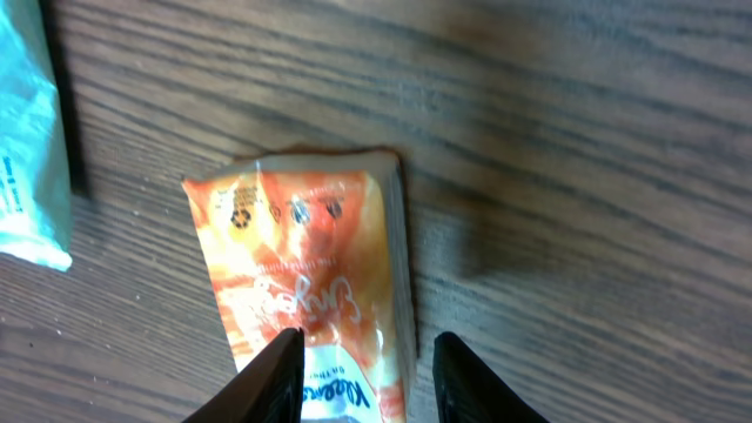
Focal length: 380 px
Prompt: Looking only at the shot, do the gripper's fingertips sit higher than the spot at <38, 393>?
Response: Yes.

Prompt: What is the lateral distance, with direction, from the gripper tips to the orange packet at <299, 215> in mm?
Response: 18 mm to the left, roughly.

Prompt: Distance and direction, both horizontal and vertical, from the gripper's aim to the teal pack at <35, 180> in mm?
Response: 102 mm to the left and 32 mm up to line up with the teal pack at <35, 180>.

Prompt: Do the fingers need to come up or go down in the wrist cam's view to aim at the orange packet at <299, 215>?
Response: Up, toward the orange packet at <299, 215>.

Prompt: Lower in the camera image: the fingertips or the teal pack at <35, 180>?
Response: In the camera image, the fingertips appear lower than the teal pack at <35, 180>.

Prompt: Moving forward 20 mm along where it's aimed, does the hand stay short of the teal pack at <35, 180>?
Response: Yes

